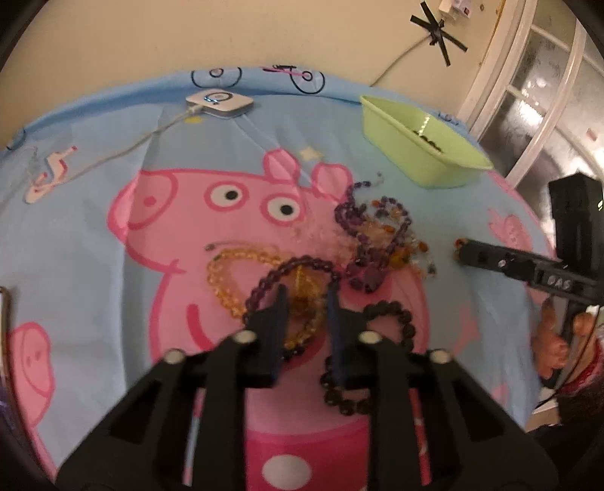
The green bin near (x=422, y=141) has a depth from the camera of 20 centimetres.
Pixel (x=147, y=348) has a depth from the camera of 9 centimetres.
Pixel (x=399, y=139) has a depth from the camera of 23 centimetres.
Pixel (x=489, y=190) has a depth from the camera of 32 centimetres.
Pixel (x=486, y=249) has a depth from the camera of 15 centimetres.
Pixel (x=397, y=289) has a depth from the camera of 15 centimetres.
